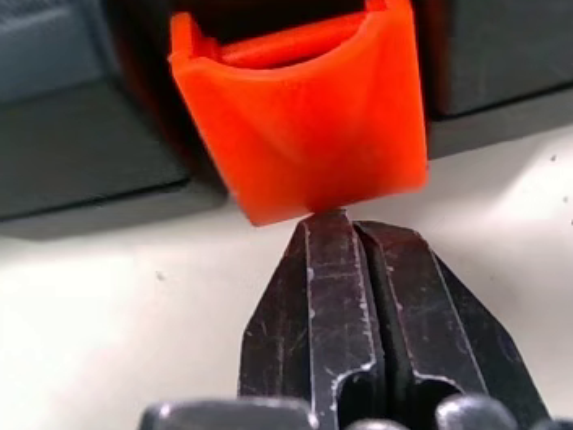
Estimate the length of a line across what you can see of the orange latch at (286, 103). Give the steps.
Real size ≈ 2.6 cm
Endpoints: (194, 127), (419, 70)
Size in pixels = √((419 − 194)² + (127 − 70)²) = 232 px
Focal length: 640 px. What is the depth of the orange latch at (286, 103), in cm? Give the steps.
Distance = focal length × real size / size in pixels = 640 × 2.6 / 232 = 7.2 cm
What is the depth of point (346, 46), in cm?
6.8
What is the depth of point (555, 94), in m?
0.088
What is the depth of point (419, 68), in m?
0.078
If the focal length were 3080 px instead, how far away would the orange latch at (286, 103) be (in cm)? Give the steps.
Distance = focal length × real size / size in pixels = 3080 × 2.6 / 232 = 34.5 cm
